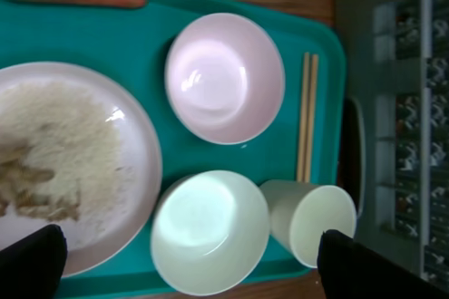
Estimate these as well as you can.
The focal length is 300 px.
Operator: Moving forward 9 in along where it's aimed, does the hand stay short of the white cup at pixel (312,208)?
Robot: no
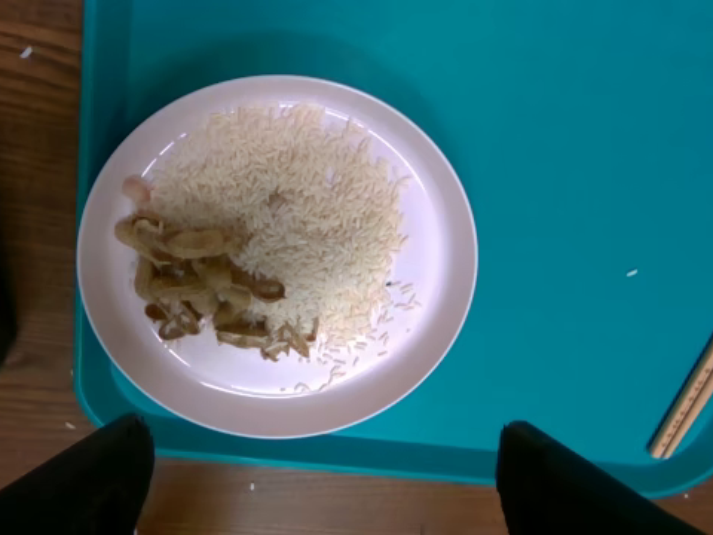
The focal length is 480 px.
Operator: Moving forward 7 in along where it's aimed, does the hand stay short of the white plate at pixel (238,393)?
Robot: no
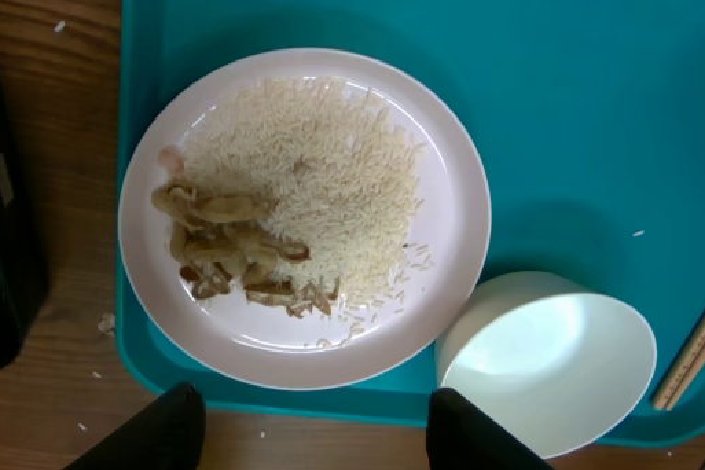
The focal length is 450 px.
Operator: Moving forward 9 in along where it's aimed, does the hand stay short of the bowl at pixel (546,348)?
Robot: no
